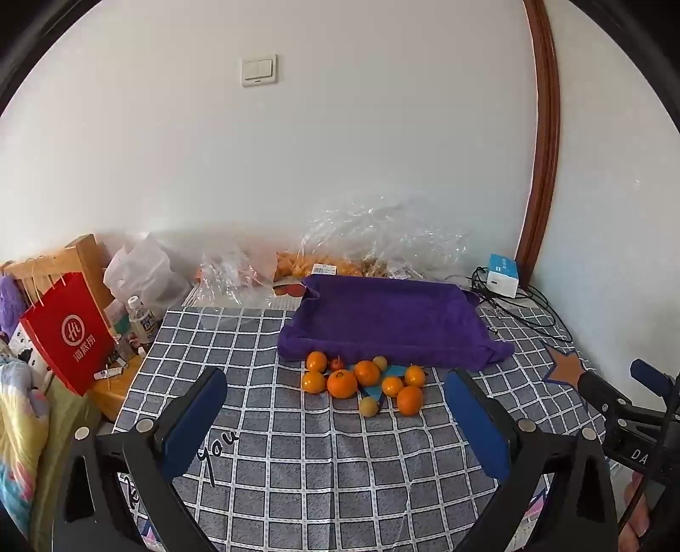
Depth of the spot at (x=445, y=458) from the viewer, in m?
In this image, the depth of the spot at (x=445, y=458) is roughly 0.262 meters.
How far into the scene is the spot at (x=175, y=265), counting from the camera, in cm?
In camera coordinates, the spot at (x=175, y=265) has a depth of 69.5 centimeters.
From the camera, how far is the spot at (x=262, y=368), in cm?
The camera is separated from the spot at (x=262, y=368) by 38.6 centimeters.
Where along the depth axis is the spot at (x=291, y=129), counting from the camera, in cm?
Relative to the camera, the spot at (x=291, y=129) sits at a depth of 52.5 centimeters.
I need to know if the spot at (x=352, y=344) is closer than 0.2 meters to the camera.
nope
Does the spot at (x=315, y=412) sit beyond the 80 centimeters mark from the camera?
nope
